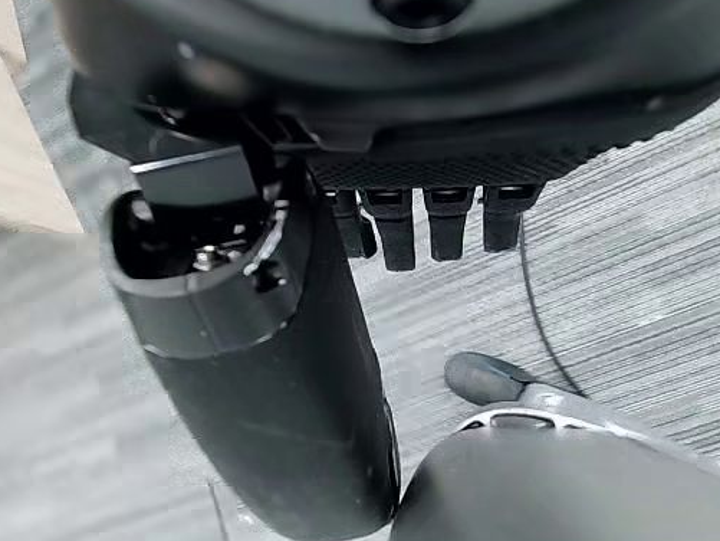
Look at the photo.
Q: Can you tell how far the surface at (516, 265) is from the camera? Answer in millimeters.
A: 534 millimeters.
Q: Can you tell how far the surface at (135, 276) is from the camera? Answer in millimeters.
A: 58 millimeters.
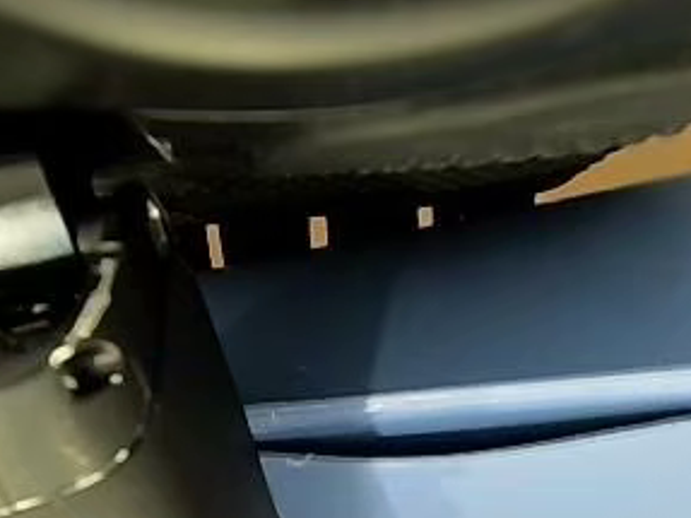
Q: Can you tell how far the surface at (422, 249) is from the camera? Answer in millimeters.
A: 87 millimeters.
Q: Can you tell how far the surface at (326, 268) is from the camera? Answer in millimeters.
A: 85 millimeters.
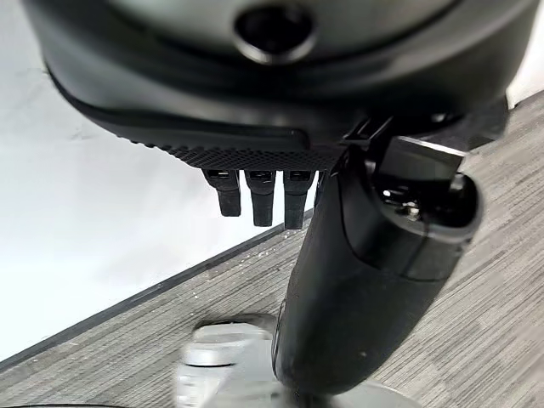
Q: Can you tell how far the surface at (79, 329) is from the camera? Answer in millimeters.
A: 413 millimeters.
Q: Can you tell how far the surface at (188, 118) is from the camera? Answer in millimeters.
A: 50 millimeters.
